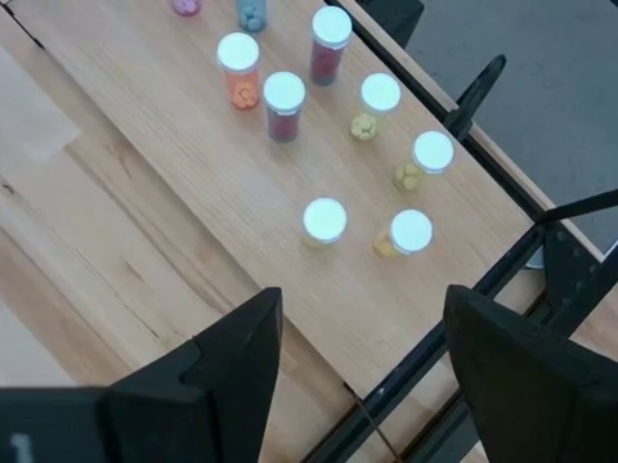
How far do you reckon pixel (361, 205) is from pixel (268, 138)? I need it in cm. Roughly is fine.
roughly 9 cm
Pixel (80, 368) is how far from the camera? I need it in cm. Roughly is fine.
roughly 33 cm
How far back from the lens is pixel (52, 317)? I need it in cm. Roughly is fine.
roughly 33 cm
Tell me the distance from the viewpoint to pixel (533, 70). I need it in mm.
roughly 1376 mm
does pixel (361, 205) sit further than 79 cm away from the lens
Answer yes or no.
no
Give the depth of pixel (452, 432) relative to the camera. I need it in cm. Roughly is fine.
roughly 32 cm
